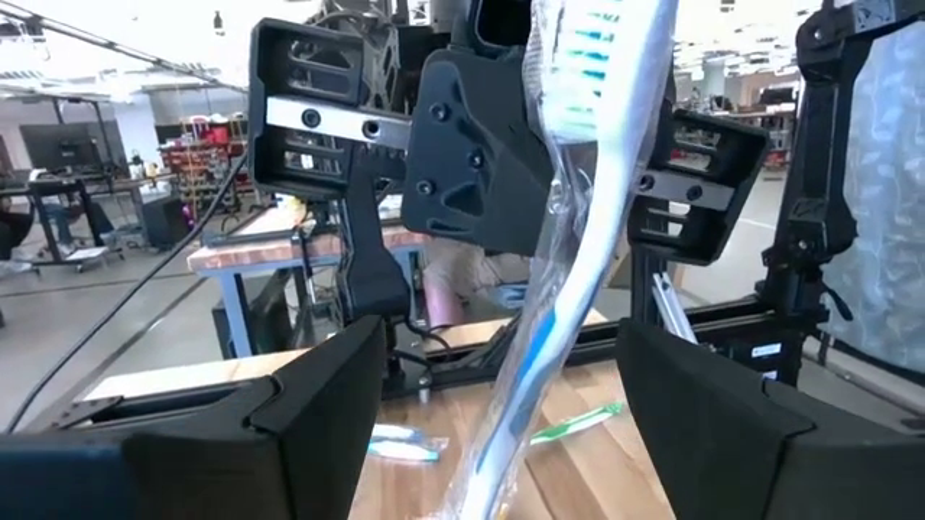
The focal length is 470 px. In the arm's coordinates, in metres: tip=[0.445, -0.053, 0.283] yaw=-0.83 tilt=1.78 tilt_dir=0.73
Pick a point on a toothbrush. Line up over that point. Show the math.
Toothbrush: pixel (600, 227)
Spot straight below the gripper: (513, 407)
Gap right in the image: about 0.018 m
Gap up in the image: about -0.014 m, ignoring height (the point only appears above the landing spot because of the viewpoint)
Image right, in the arm's axes = (cos(yaw), sin(yaw)) = (cos(-0.83), sin(-0.83)) = (0.675, -0.738)
Image up, in the arm's axes = (-sin(yaw), cos(yaw)) = (0.738, 0.675)
Move = gap right * image right + gap up * image up = 0.018 * (0.675, -0.738) + (-0.014) * (0.738, 0.675) = (0.002, -0.023) m
Target = tip + move = (0.445, -0.053) + (0.002, -0.023) = (0.447, -0.076) m
Distance to move = sqrt(0.002^2 + (-0.023)^2) = 0.023 m
Already lined up (within 0.02 m)? 0.023 >= 0.02, so no
